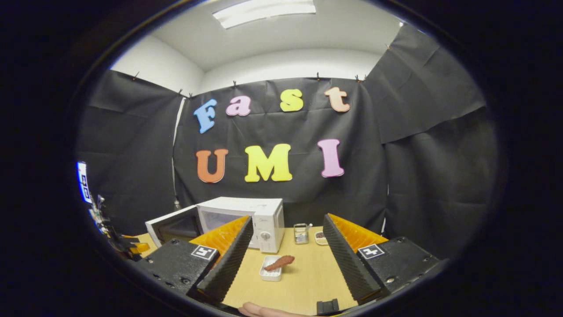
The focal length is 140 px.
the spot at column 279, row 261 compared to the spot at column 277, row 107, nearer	The spot at column 279, row 261.
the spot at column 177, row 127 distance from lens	109 centimeters.
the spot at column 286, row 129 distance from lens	105 centimeters.
